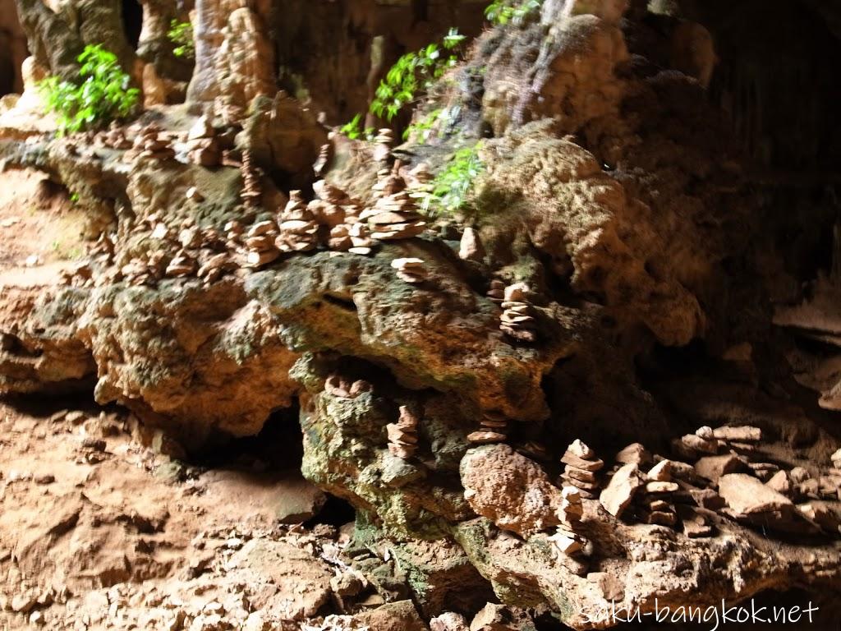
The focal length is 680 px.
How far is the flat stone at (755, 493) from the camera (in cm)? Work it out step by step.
Edges: (718, 481), (793, 506)
Physical span ≈ 38.0 cm
Span in pixels = √((793 − 718)² + (506 − 481)²) = 79 px
Distance from the camera = focal length × physical span ÷ span in pixels = 680 × 38.0 ÷ 79 = 327.1 cm
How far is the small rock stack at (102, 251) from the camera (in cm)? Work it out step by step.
Edges: (105, 234), (105, 265)
Physical span ≈ 23.3 cm
Span in pixels = 265 − 234 = 31 px
Distance from the camera = focal length × physical span ÷ span in pixels = 680 × 23.3 ÷ 31 = 511.1 cm
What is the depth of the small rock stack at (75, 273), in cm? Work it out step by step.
Edges: (61, 274), (92, 274)
Physical span ≈ 23.4 cm
Span in pixels = 92 − 61 = 31 px
Distance from the camera = focal length × physical span ÷ span in pixels = 680 × 23.4 ÷ 31 = 513.3 cm
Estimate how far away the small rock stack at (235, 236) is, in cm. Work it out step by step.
Edges: (234, 219), (234, 249)
Physical span ≈ 19.1 cm
Span in pixels = 249 − 219 = 30 px
Distance from the camera = focal length × physical span ÷ span in pixels = 680 × 19.1 ÷ 30 = 432.9 cm
